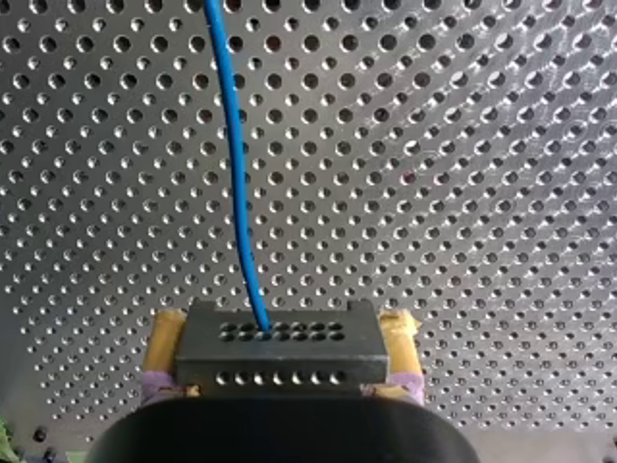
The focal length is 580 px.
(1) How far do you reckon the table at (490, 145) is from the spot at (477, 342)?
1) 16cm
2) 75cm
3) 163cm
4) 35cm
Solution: 1)
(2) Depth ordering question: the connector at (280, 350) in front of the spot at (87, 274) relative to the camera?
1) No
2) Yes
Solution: 2)
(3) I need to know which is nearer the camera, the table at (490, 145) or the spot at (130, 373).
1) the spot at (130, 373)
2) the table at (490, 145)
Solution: 2)
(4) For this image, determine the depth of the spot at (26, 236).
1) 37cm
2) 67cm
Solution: 1)
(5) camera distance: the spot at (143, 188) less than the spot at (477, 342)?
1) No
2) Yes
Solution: 2)
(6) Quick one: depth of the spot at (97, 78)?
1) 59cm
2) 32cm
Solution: 2)
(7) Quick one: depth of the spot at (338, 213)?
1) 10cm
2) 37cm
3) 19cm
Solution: 2)
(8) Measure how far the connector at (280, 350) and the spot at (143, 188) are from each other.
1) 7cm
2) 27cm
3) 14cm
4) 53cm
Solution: 2)
